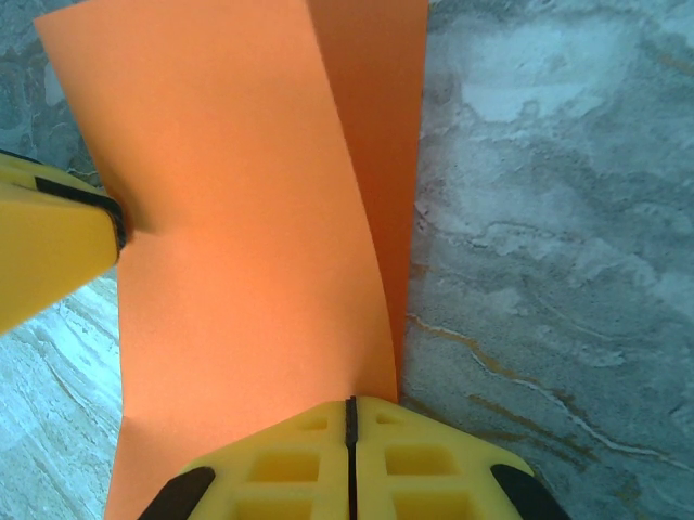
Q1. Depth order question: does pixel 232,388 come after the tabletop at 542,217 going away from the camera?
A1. Yes

